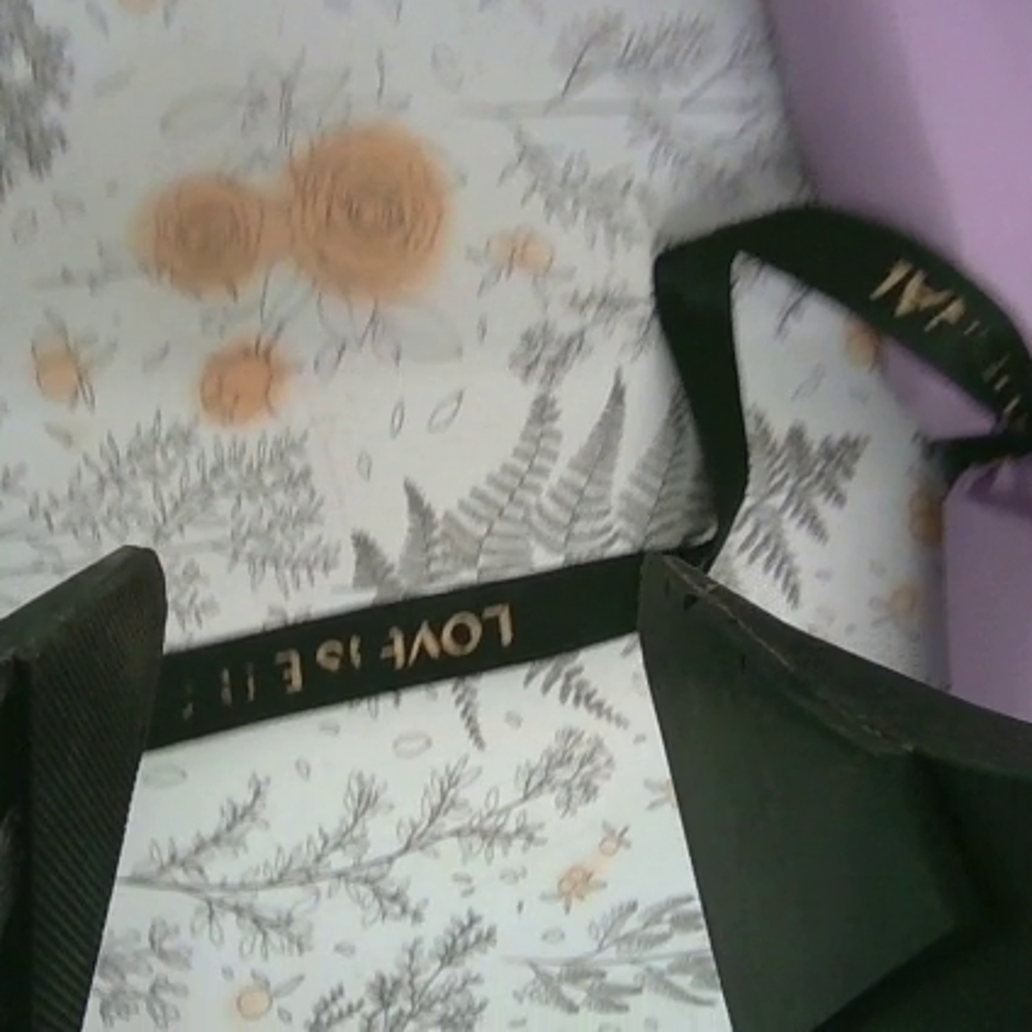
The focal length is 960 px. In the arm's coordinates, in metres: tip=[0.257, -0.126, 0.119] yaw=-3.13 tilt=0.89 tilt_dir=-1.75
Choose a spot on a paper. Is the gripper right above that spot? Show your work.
Paper: pixel (923, 83)
Going straight down, the gripper lands at: (313, 518)
Error right in the picture ≈ 0.139 m
Error up in the picture ≈ 0.104 m
Picture right, in the arm's axes = (cos(yaw), sin(yaw)) = (cos(-3.13), sin(-3.13)) = (-1.000, -0.012)
Picture up, in the arm's axes = (-sin(yaw), cos(yaw)) = (0.012, -1.000)
Move = error right * picture right + error up * picture up = 0.139 * (-1.000, -0.012) + 0.104 * (0.012, -1.000) = (-0.138, -0.106) m
Target = tip + move = (0.257, -0.126) + (-0.138, -0.106) = (0.119, -0.232) m
Distance to move = sqrt((-0.138)^2 + (-0.106)^2) = 0.174 m
Lined up (within 0.02 m)? 0.174 >= 0.02, so no
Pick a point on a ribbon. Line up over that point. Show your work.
Ribbon: pixel (354, 653)
Going straight down, the gripper lands at: (313, 518)
Error right in the picture ≈ 0.011 m
Error up in the picture ≈ -0.037 m
Picture right, in the arm's axes = (cos(yaw), sin(yaw)) = (cos(-3.13), sin(-3.13)) = (-1.000, -0.012)
Picture up, in the arm's axes = (-sin(yaw), cos(yaw)) = (0.012, -1.000)
Move = error right * picture right + error up * picture up = 0.011 * (-1.000, -0.012) + (-0.037) * (0.012, -1.000) = (-0.011, 0.037) m
Target = tip + move = (0.257, -0.126) + (-0.011, 0.037) = (0.246, -0.089) m
Distance to move = sqrt((-0.011)^2 + 0.037^2) = 0.039 m
Already lined up (within 0.02 m)? 0.039 >= 0.02, so no
